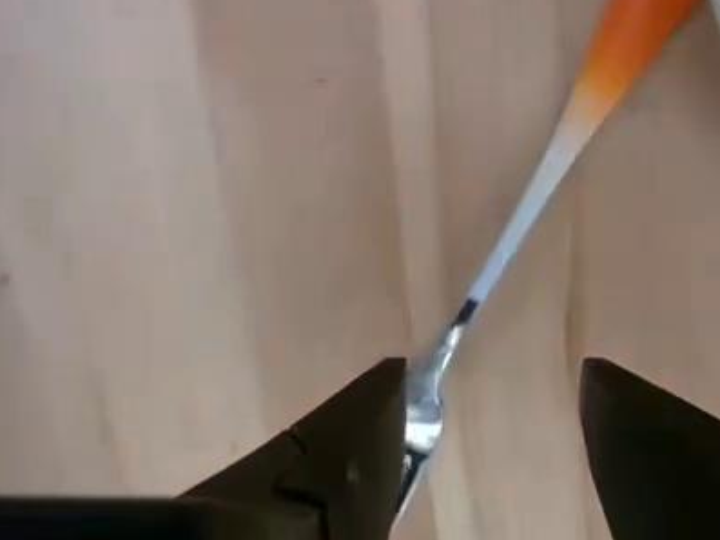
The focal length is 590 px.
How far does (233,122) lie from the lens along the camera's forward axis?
163 mm

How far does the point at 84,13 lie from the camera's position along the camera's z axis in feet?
0.543

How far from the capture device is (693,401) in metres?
0.153

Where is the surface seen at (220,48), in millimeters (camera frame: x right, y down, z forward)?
(-36, -58, 161)

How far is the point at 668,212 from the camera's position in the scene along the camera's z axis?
0.146 m

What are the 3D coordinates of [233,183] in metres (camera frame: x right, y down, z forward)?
(-0.034, -0.023, 0.166)

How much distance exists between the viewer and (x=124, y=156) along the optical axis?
17.0 cm

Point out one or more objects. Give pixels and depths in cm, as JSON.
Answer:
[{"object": "fork", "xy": [532, 216], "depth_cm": 15.3}]

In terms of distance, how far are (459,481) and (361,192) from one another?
88 millimetres

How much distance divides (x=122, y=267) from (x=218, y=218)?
0.105 ft

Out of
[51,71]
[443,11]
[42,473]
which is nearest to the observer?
[443,11]

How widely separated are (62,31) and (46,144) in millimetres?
30

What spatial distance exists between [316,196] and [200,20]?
0.054 meters

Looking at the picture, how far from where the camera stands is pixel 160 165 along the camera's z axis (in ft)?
0.553

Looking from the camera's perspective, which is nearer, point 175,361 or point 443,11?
point 443,11

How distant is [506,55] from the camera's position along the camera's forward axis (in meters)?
0.148

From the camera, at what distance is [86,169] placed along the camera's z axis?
0.565ft
